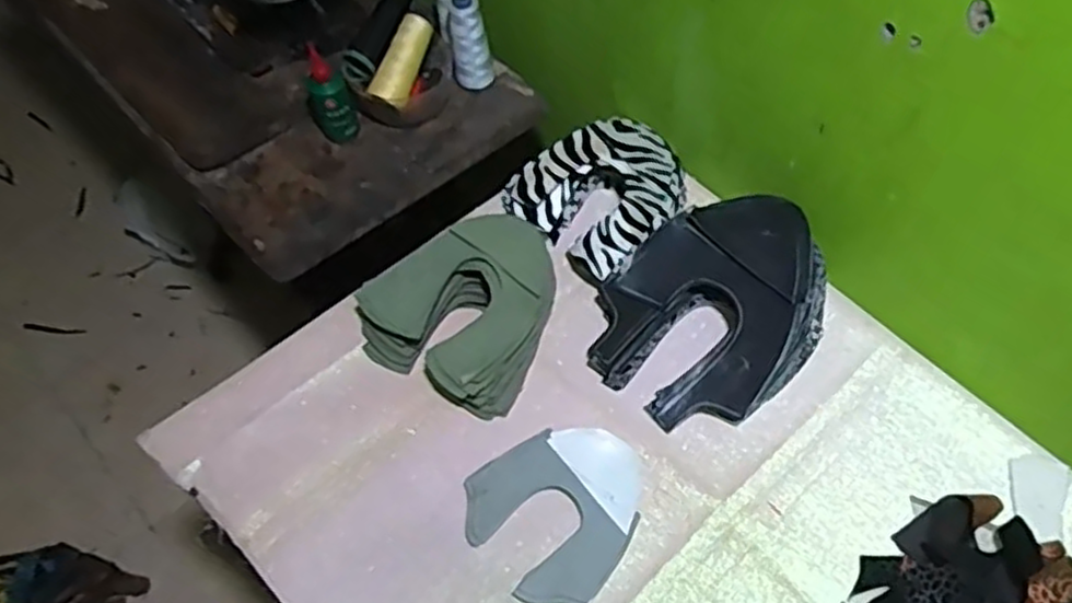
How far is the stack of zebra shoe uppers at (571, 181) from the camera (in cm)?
83.8
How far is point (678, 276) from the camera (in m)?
0.721
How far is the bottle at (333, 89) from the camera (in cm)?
87.8
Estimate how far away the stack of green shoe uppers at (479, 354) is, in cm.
77.6
